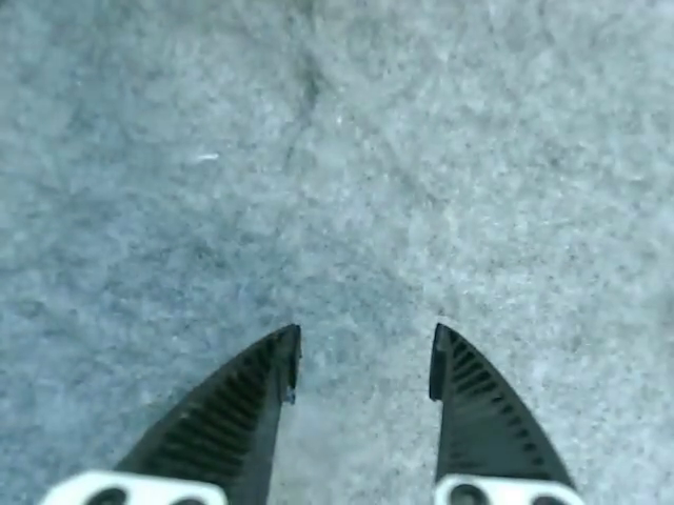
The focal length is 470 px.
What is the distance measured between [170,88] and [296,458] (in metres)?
0.107

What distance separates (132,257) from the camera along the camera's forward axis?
0.127 metres

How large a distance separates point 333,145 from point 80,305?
80 mm

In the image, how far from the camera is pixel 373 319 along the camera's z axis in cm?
13.5

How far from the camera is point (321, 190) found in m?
0.135

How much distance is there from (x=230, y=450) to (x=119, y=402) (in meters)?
0.053

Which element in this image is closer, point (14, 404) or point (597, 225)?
point (14, 404)

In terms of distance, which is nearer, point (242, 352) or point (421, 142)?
point (242, 352)

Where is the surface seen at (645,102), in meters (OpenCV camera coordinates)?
(0.095, -0.048, 0.152)

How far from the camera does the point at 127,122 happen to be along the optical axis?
0.427 feet

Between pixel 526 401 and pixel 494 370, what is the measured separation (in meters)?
0.043

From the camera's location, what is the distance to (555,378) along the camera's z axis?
0.462ft

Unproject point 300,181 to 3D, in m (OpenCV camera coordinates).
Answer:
(-0.014, -0.020, 0.135)

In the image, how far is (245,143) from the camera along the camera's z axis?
0.134 meters

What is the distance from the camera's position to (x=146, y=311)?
0.413 ft

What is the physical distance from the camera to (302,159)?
135 mm

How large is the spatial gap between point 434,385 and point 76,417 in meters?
0.091

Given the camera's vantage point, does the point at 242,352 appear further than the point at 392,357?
No

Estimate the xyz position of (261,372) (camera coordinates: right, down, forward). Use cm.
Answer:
(-1.9, 2.7, 10.5)

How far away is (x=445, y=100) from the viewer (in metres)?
0.143
